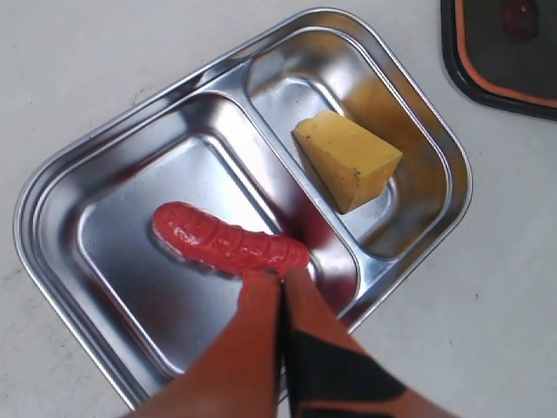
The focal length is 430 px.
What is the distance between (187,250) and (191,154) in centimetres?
6.5

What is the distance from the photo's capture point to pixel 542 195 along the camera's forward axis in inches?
13.62

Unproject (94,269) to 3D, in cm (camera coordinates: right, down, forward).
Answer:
(-10.1, 4.4, 23.9)

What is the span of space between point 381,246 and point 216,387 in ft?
0.745

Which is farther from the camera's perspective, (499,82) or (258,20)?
(499,82)

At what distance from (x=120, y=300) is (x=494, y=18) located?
1.193 ft

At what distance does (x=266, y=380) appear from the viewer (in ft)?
0.221

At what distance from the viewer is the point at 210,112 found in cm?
24.9

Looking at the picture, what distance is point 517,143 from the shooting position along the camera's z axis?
350 millimetres

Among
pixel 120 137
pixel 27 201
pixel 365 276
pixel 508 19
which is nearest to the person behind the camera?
pixel 27 201

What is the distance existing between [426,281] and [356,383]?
0.252 metres

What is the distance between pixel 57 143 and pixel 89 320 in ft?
0.370

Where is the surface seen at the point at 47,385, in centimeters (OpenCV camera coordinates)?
(-11.9, 10.1, 22.4)

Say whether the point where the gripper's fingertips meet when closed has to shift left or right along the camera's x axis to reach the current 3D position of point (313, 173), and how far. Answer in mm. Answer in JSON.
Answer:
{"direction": "right", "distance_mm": 23}

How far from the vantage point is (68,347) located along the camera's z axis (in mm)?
230

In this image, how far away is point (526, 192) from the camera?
1.121 feet

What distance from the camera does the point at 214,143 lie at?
0.898ft

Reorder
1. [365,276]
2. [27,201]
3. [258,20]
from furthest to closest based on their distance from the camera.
[258,20]
[365,276]
[27,201]

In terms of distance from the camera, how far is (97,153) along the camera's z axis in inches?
8.14

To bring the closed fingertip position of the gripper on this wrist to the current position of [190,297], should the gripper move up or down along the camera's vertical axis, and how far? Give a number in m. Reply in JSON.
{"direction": "down", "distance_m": 0.031}

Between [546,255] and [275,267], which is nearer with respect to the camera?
[275,267]

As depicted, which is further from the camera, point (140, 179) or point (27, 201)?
point (140, 179)

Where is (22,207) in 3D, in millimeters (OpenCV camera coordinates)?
(-107, 8, 181)

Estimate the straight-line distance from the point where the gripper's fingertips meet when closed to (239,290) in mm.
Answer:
144

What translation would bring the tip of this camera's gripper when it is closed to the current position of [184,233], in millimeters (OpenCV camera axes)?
(-52, -8, 115)

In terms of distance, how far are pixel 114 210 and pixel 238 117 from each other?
9.0 cm

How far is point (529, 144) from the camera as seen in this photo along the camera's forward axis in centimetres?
35.4
